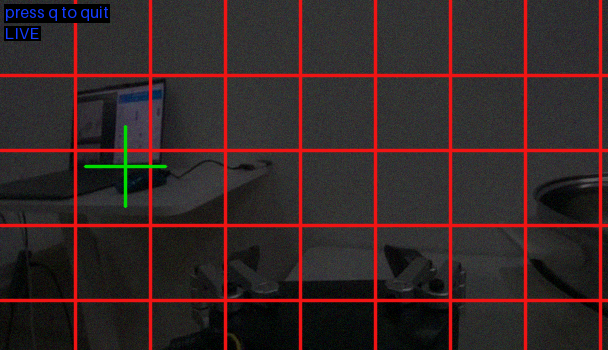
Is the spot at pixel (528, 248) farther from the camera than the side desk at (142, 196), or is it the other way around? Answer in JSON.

{"result": "side desk at (142, 196)"}

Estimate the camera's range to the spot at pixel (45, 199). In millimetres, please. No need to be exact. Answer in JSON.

{"result_mm": 598}

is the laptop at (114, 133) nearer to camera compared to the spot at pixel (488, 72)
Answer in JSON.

{"result": false}

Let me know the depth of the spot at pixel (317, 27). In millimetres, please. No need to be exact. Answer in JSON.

{"result_mm": 695}

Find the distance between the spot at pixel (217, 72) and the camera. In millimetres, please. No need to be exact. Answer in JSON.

{"result_mm": 804}

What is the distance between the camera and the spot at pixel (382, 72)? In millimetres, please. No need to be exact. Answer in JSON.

{"result_mm": 666}

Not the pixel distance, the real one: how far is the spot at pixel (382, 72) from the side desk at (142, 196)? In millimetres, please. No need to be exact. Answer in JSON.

{"result_mm": 539}

